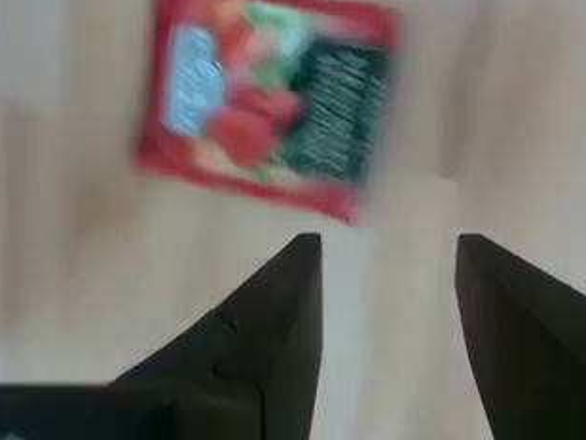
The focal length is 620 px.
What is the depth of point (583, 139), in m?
0.178
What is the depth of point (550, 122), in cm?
17.8
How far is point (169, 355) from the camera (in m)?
0.064
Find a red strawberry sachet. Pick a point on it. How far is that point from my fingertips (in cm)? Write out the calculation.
Where the fingertips would meet: at (390, 254), depth ≈ 10.9 cm
Red strawberry sachet: at (272, 57), depth ≈ 18.3 cm
Forward = object depth - fingertip depth = 18.3 - 10.9 = 7.4 cm
Right of the fingertips ≈ -2.8 cm
Down from the fingertips ≈ -4.6 cm
Distance = sqrt(forward^2 + right^2 + down^2) = sqrt(7.4^2 + (-2.8)^2 + (-4.6)^2) = 9.2 cm
